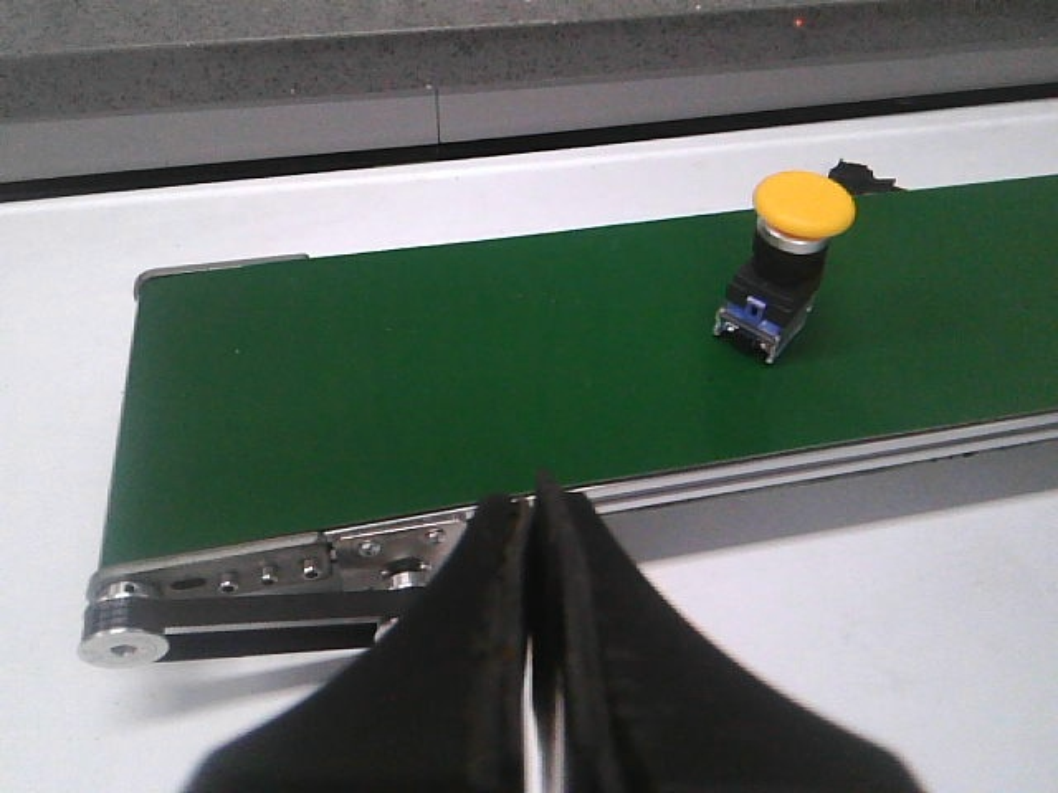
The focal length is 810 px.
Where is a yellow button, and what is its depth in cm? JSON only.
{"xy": [802, 205], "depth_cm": 29.8}
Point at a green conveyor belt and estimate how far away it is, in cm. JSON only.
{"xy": [369, 387], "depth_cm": 33.9}
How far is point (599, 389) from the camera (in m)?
0.341
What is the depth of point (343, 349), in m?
0.352
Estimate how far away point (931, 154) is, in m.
0.586
